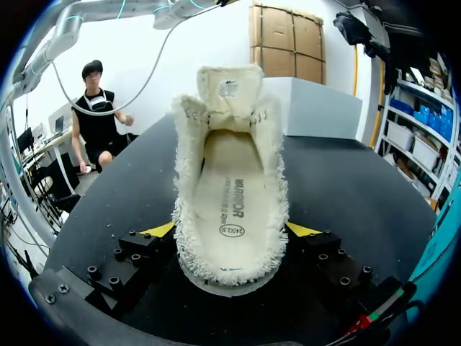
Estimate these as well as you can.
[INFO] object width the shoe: 7.1 cm.
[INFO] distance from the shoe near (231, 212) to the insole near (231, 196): 1.7 cm.
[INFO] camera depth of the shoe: 11.5 cm.
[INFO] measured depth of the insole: 12.8 cm.
